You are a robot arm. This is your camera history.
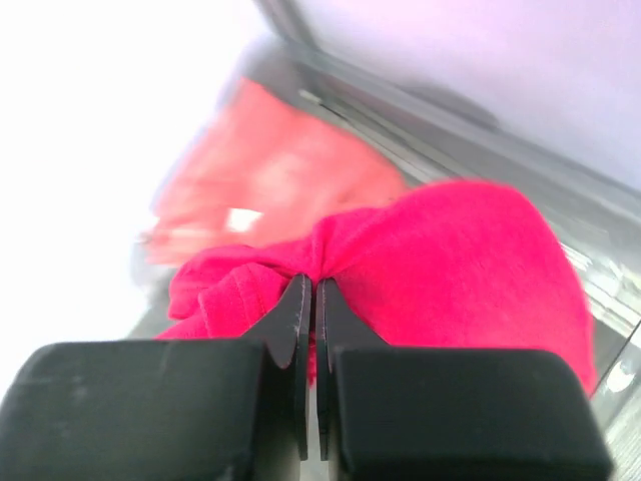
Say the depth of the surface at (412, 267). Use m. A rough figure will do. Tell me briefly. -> I'd say 0.15 meters.
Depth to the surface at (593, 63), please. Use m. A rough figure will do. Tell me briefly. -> Looks like 0.21 meters.
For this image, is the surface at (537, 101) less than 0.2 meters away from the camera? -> no
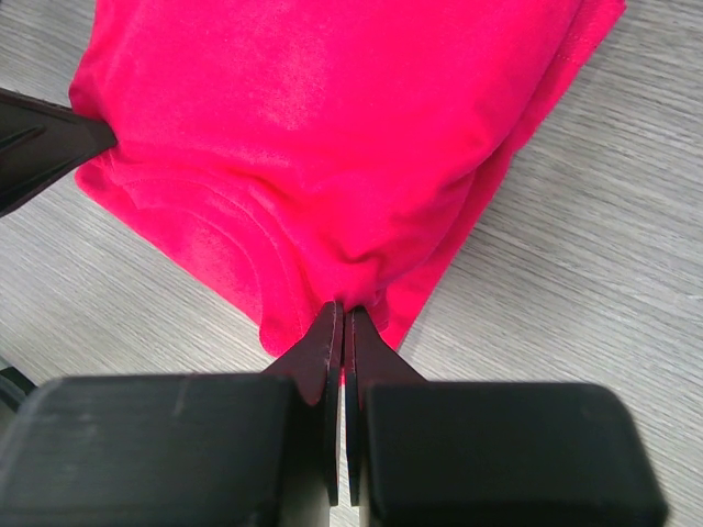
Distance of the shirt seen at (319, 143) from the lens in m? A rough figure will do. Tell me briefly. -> Somewhere near 0.18 meters.
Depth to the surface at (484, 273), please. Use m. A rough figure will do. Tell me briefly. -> Approximately 0.18 meters.
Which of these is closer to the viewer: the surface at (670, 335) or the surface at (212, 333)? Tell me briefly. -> The surface at (670, 335) is in front.
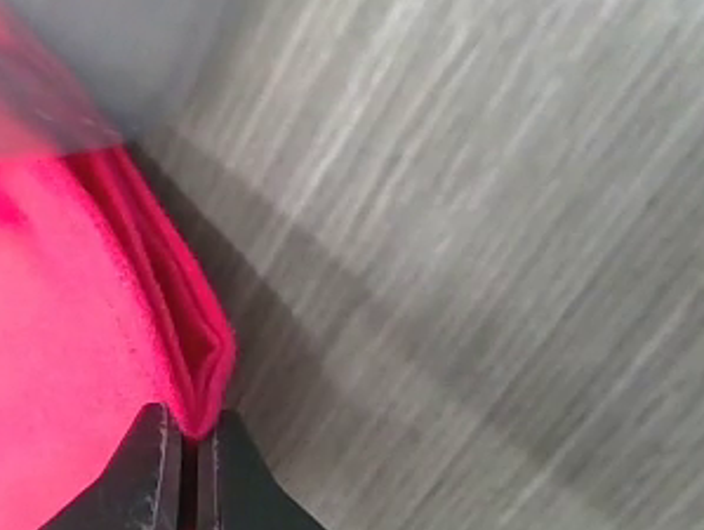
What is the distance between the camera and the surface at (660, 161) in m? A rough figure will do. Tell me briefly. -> I'd say 0.14 meters.
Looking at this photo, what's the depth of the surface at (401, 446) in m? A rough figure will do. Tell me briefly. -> Roughly 0.17 meters.
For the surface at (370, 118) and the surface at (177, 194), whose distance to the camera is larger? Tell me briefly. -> I think the surface at (177, 194).
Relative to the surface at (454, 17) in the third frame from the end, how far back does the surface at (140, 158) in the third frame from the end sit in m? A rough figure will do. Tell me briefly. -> The surface at (140, 158) in the third frame from the end sits 0.12 meters further back.
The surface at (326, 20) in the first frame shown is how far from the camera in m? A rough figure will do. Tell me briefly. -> 0.38 meters from the camera.
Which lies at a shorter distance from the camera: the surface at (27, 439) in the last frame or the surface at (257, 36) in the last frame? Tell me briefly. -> The surface at (257, 36) in the last frame is closer.
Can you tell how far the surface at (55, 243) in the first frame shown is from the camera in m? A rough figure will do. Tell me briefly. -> About 0.37 meters from the camera.
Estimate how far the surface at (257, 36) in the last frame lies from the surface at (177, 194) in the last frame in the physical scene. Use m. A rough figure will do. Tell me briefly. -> approx 0.04 meters
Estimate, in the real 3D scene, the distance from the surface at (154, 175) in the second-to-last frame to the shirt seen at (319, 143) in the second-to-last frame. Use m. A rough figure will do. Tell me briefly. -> Roughly 0.10 meters in a straight line.
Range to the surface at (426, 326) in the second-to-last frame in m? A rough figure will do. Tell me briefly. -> Maybe 0.20 meters.
